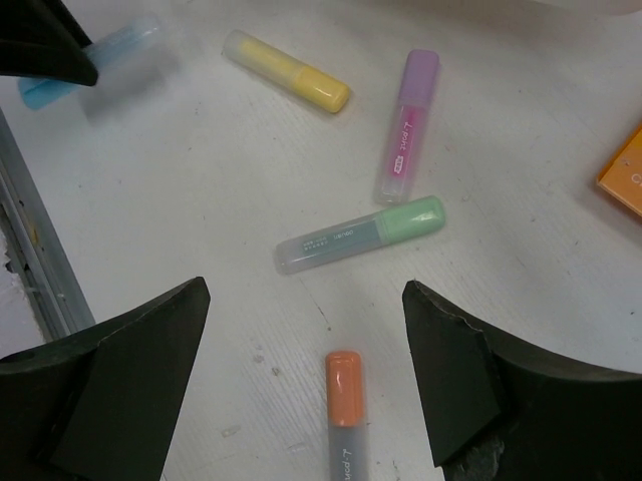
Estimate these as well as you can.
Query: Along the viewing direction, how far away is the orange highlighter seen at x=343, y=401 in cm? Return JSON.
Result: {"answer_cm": 24.8}
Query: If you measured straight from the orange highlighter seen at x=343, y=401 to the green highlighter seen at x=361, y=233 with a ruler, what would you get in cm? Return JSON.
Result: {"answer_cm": 10.9}
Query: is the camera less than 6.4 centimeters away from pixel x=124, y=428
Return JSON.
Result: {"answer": false}
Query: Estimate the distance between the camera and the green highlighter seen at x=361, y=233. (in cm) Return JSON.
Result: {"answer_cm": 26.9}
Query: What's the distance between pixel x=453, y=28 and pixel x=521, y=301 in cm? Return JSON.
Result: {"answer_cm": 21.3}
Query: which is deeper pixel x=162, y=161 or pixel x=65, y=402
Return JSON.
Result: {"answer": "pixel x=162, y=161"}
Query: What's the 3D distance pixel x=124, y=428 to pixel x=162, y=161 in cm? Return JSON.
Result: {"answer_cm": 27.5}
